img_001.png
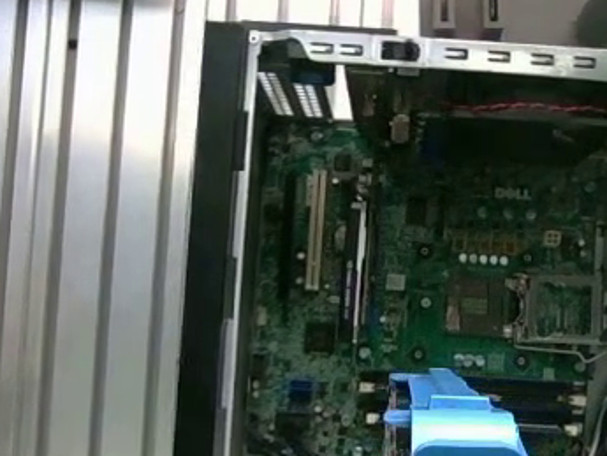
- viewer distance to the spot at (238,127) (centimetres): 37.2
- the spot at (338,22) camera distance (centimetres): 55.6
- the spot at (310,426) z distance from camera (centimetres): 49.1
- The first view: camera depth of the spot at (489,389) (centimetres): 47.3
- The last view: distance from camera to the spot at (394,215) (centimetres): 50.9
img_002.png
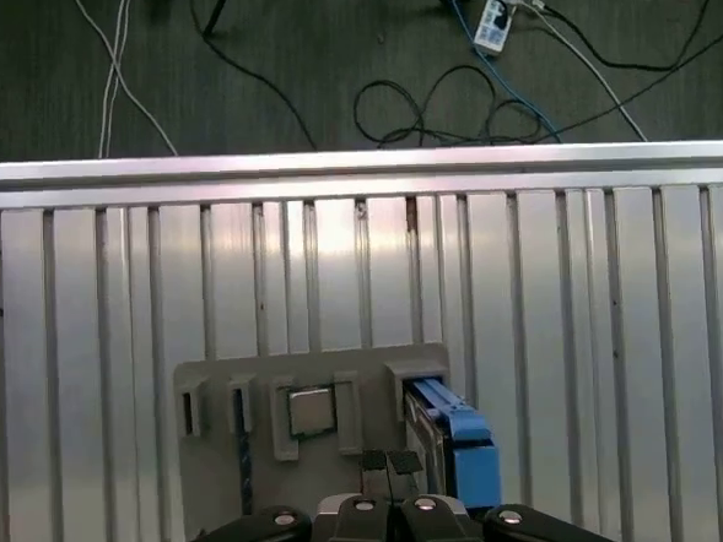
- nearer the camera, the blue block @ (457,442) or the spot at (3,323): blue block @ (457,442)
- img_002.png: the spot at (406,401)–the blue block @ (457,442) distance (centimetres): 11.0
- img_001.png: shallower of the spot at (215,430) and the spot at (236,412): spot at (215,430)
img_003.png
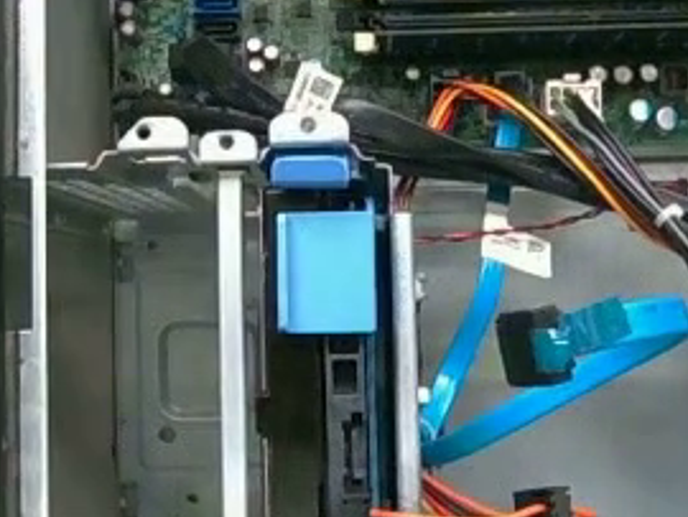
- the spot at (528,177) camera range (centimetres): 30.4
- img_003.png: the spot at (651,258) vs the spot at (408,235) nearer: spot at (408,235)
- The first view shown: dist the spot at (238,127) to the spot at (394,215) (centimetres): 17.4
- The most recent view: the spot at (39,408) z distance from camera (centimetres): 21.0
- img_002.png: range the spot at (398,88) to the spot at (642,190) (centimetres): 95.8
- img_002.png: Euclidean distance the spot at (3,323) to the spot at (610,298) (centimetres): 47.8
